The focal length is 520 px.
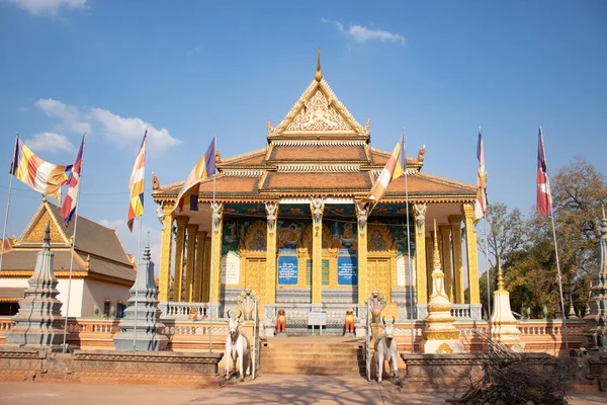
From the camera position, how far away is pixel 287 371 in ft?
45.7

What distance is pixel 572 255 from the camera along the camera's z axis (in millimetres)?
26625

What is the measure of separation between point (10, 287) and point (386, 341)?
907 inches

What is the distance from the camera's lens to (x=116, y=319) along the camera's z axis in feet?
53.6

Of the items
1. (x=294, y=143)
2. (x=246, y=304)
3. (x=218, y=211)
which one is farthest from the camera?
(x=294, y=143)

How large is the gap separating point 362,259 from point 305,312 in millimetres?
3103

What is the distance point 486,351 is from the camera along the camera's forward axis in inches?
276

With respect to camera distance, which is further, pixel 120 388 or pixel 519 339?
pixel 519 339

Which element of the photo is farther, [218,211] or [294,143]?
[294,143]

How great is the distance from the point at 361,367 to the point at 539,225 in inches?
824

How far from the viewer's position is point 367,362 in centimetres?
1230

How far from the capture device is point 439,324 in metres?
13.0

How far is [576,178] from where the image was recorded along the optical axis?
2877 centimetres

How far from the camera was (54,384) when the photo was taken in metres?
10.8

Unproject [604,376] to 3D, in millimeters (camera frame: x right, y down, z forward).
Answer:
(5925, 3416, 10289)

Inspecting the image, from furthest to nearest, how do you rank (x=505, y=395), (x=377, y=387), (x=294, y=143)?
(x=294, y=143) > (x=377, y=387) > (x=505, y=395)

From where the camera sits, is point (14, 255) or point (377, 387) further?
point (14, 255)

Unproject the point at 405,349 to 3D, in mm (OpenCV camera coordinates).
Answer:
(3096, 4482, 15914)

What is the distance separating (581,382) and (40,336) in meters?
12.3

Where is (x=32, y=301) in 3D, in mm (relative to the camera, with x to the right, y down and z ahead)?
(-6982, 2545, 13484)

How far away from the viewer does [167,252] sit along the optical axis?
20688mm

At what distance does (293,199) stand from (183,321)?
6840 mm

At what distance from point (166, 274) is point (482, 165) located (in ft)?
40.7
